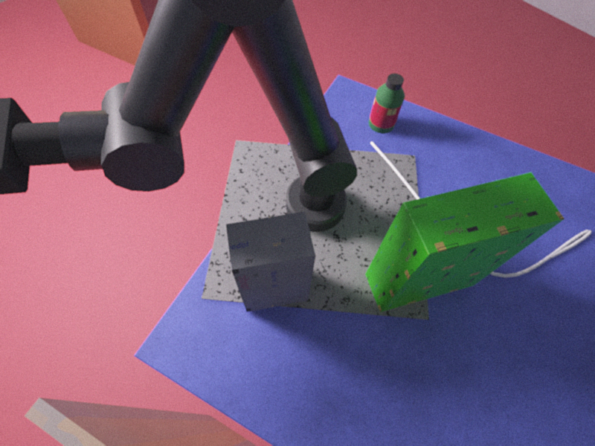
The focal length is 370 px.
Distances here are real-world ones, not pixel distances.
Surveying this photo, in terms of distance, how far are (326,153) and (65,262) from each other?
146.2cm

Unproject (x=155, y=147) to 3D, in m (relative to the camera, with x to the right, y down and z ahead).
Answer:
(-0.137, -0.073, 0.351)

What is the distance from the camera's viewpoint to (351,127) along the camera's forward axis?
2.448 feet

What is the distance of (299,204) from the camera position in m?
0.610

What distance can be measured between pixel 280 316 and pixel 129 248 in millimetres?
1205

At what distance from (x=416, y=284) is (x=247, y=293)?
219 millimetres

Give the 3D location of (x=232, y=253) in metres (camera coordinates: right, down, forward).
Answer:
(-0.074, 0.035, 0.414)

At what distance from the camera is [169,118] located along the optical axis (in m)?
0.347

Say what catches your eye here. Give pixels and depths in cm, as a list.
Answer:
- bottle [387,104]: 67.4 cm
- box [458,238]: 37.8 cm

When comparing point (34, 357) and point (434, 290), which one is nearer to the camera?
point (434, 290)

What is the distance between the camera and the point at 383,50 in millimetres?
2216

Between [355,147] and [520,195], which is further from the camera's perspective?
[355,147]

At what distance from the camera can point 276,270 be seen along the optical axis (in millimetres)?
432

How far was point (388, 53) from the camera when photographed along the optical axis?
2207 millimetres

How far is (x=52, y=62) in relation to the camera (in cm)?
208.8

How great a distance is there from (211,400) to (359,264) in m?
0.298

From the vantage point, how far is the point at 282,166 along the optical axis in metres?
0.691

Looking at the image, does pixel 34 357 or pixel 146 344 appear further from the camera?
pixel 34 357
